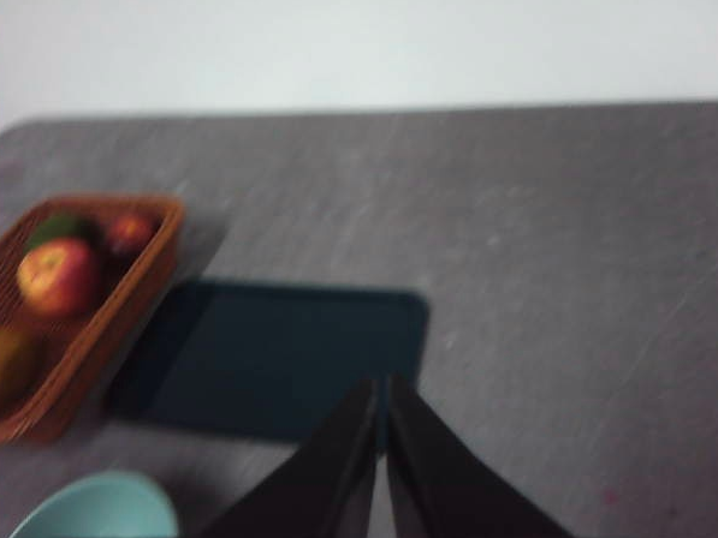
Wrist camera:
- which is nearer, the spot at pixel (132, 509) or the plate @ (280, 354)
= spot at pixel (132, 509)
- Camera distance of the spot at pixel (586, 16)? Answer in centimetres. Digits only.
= 63.3
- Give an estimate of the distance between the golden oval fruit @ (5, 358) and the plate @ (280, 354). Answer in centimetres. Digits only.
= 23.2
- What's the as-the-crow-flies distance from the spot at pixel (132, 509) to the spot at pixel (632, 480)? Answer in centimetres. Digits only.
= 33.9
